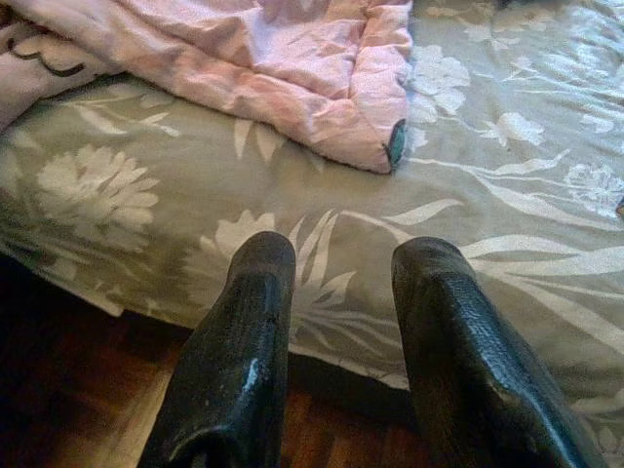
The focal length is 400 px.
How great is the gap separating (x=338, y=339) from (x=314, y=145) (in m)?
0.161

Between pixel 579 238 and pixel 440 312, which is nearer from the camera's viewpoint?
pixel 440 312

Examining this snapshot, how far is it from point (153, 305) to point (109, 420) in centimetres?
31.2

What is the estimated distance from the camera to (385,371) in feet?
1.173

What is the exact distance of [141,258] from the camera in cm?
33.0

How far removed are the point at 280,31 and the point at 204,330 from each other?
1.101ft

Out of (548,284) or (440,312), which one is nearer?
(440,312)

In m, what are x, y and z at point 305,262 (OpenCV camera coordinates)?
(-0.006, 0.022, 0.290)

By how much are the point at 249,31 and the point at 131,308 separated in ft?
0.976

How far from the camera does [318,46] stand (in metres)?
0.342

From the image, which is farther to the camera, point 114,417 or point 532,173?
point 114,417

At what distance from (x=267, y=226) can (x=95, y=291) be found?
241 mm

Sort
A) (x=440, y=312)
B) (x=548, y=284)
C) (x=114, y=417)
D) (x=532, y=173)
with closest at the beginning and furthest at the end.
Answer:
(x=440, y=312) < (x=548, y=284) < (x=532, y=173) < (x=114, y=417)

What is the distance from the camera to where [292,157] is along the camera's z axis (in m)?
0.300

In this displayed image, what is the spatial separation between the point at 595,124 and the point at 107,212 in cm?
42.5

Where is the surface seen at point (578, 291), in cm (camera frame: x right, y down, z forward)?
(18.5, 4.0, 27.2)

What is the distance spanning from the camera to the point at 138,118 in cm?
30.8

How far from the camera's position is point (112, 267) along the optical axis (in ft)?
1.185

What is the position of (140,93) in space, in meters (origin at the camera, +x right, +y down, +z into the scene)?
(-0.140, -0.113, 0.315)

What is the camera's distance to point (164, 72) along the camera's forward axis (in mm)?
306

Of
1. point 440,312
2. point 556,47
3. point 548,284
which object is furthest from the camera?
point 556,47

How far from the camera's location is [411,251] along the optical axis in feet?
0.311

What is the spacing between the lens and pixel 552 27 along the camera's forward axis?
436 mm
